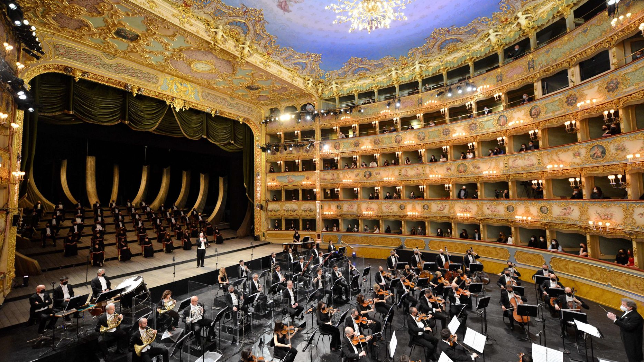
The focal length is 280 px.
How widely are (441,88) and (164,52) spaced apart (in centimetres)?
1586

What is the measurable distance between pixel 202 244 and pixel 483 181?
15319 mm

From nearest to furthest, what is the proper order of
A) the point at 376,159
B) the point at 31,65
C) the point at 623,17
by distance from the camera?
1. the point at 623,17
2. the point at 31,65
3. the point at 376,159

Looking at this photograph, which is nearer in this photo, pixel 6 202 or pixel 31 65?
pixel 6 202

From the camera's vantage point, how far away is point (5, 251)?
9629mm

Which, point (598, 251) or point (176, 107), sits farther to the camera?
point (176, 107)

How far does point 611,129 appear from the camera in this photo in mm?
10662

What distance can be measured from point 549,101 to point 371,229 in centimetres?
1256

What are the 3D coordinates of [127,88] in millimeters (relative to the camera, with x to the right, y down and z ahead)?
(-10389, -4940, 14816)

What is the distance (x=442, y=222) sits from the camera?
1814 cm

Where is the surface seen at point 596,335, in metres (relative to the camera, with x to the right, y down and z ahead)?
(5.66, 3.20, 5.81)

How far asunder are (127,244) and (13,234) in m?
6.95

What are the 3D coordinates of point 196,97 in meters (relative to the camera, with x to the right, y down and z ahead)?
(-8.15, -5.43, 18.01)

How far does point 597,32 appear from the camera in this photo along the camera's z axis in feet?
35.3

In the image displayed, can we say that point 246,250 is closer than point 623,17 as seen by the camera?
No

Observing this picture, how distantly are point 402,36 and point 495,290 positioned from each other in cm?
1362

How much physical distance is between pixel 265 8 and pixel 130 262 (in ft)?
46.5

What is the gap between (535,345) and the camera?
17.8ft

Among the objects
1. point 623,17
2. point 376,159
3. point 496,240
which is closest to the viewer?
point 623,17

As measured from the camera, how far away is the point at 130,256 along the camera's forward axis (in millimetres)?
14561

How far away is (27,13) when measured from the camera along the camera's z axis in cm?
1075

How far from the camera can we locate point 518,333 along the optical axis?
8.21m

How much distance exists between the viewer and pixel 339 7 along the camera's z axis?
12.8 metres
